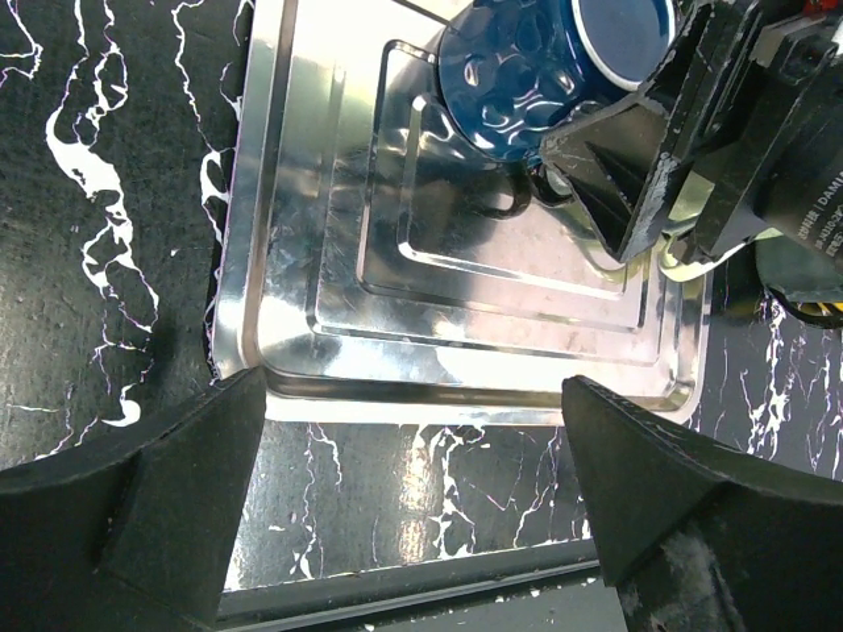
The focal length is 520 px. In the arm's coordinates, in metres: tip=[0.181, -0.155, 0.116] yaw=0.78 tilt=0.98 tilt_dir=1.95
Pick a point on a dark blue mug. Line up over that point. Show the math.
Dark blue mug: pixel (522, 62)
Where the gripper would land: (303, 361)
Offset right in the image ≈ 0.081 m
Offset up in the image ≈ 0.138 m
Image right, in the arm's axes = (cos(yaw), sin(yaw)) = (cos(0.78), sin(0.78)) = (0.711, 0.703)
Image up, in the arm's axes = (-sin(yaw), cos(yaw)) = (-0.703, 0.711)
Move = offset right * image right + offset up * image up = 0.081 * (0.711, 0.703) + 0.138 * (-0.703, 0.711) = (-0.039, 0.155) m
Target = tip + move = (0.181, -0.155) + (-0.039, 0.155) = (0.142, 0.000) m
Distance to move = sqrt((-0.039)^2 + 0.155^2) = 0.160 m
Already lined up (within 0.02 m)? 0.160 >= 0.02, so no
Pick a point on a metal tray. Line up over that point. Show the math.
Metal tray: pixel (387, 303)
Where the gripper would land: (303, 361)
Offset right in the image ≈ 0.043 m
Offset up in the image ≈ 0.029 m
Image right, in the arm's axes = (cos(yaw), sin(yaw)) = (cos(0.78), sin(0.78)) = (0.711, 0.703)
Image up, in the arm's axes = (-sin(yaw), cos(yaw)) = (-0.703, 0.711)
Move = offset right * image right + offset up * image up = 0.043 * (0.711, 0.703) + 0.029 * (-0.703, 0.711) = (0.010, 0.051) m
Target = tip + move = (0.181, -0.155) + (0.010, 0.051) = (0.191, -0.104) m
Distance to move = sqrt(0.010^2 + 0.051^2) = 0.052 m
Already lined up (within 0.02 m)? 0.052 >= 0.02, so no
